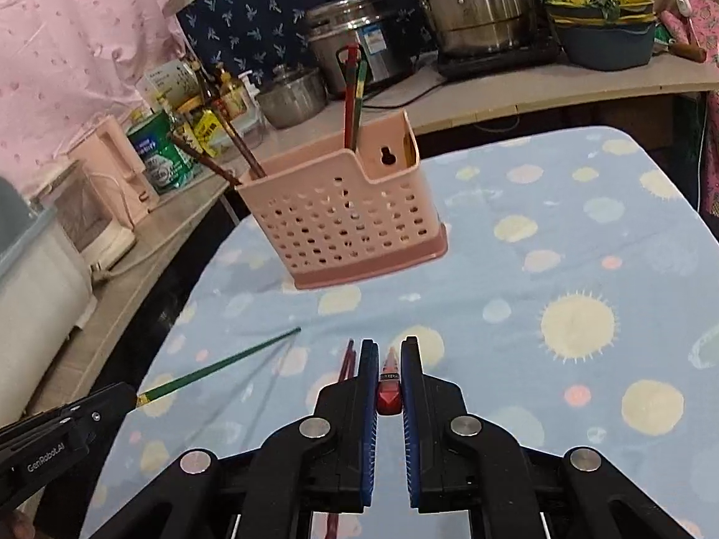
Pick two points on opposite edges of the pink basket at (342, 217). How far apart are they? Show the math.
True size: about 15.8 cm
Edges: (317, 139), (366, 277)
Apparent size = sqrt((366 - 317)^2 + (277 - 139)^2) = 146 px
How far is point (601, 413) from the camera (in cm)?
21.9
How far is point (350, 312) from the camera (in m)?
0.387
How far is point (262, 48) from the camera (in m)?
1.129
